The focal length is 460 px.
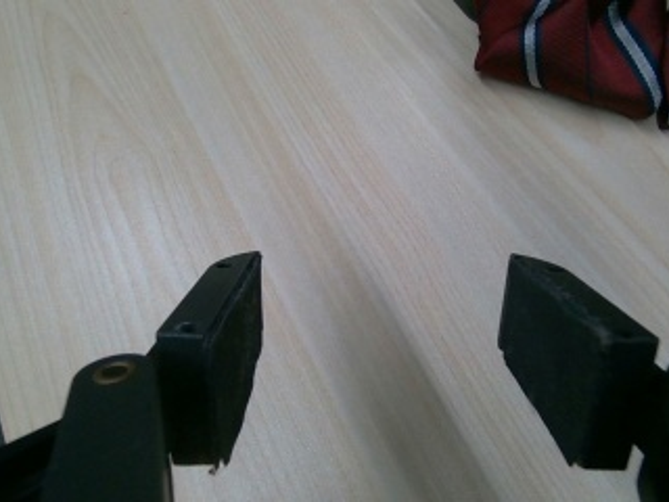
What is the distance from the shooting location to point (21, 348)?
16.7cm

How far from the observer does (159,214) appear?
178 millimetres

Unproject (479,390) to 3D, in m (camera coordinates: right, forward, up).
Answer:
(0.047, 0.147, -0.045)

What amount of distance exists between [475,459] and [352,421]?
0.040m

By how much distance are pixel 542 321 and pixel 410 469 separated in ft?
0.267

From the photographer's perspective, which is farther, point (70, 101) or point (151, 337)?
point (70, 101)

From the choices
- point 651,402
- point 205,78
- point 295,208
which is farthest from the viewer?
point 205,78

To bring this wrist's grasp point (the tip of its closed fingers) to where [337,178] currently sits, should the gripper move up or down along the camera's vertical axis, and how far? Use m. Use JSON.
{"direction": "up", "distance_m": 0.034}

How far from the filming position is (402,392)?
14.9cm

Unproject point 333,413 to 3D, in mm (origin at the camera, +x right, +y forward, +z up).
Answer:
(0, 149, -53)

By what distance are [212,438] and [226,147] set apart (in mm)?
135

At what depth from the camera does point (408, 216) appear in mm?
167

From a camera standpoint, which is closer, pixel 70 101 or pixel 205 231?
pixel 205 231

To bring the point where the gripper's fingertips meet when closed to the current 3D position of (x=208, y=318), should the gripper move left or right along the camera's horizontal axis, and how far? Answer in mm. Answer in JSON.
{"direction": "left", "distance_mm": 30}

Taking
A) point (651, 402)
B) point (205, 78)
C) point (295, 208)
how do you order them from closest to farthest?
point (651, 402) < point (295, 208) < point (205, 78)

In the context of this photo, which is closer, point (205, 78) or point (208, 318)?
point (208, 318)

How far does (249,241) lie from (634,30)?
155mm

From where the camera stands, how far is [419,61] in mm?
186

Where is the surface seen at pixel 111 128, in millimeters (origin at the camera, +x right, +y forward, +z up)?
(-94, 193, 52)

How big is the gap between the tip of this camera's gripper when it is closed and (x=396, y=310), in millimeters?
49

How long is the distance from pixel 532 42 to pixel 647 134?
5.6cm

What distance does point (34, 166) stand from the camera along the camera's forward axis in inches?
7.52

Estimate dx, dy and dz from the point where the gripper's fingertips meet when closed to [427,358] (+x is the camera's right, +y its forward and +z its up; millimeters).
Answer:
(21, 39, -30)

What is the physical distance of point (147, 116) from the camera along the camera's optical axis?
19.2 cm

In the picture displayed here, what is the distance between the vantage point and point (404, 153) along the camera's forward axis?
0.572 ft

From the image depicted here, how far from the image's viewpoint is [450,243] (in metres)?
0.162

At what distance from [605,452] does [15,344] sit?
0.188m
